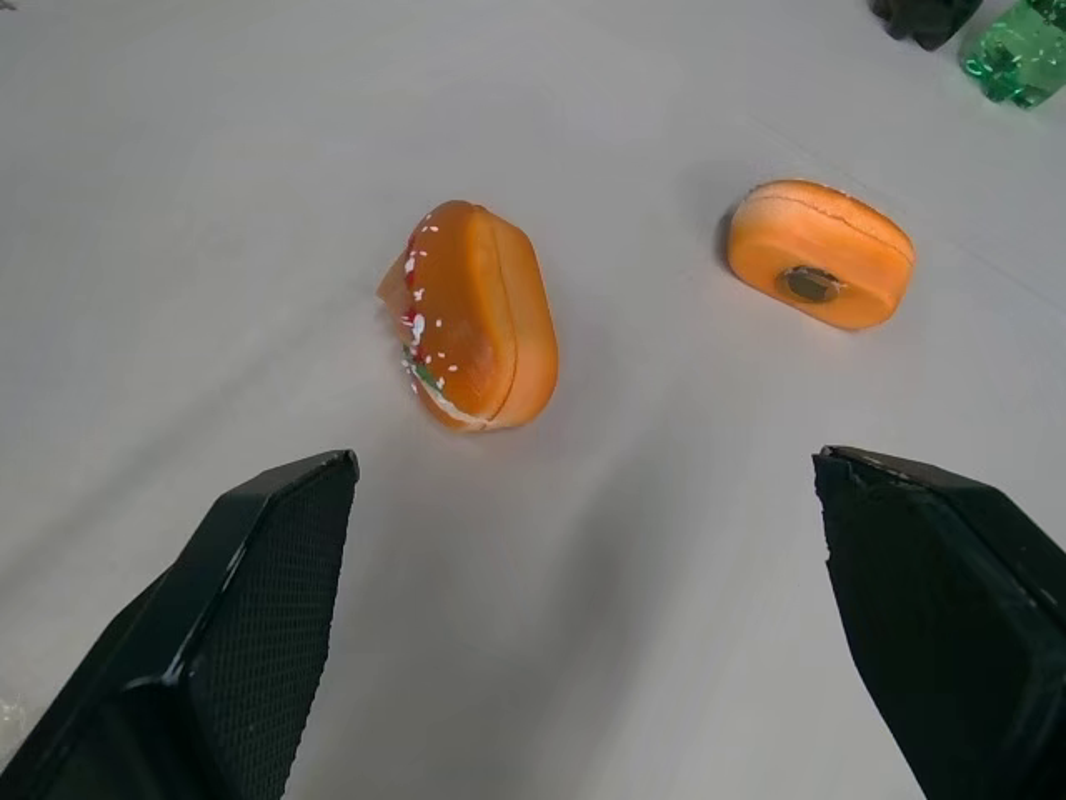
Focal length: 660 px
Query: Guess the length of the orange snack seen at (808,245). Report lengths in centimetres. Return JSON.
Result: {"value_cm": 7.8}
Query: How wide is the orange snack seen at (808,245) where the fingers would close on it in centimetres? Return JSON.
Result: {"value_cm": 4.9}
Query: Tell me the distance between the camera and the orange snack seen at (808,245). Report lengths in centimetres. Return JSON.
Result: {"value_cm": 26.7}
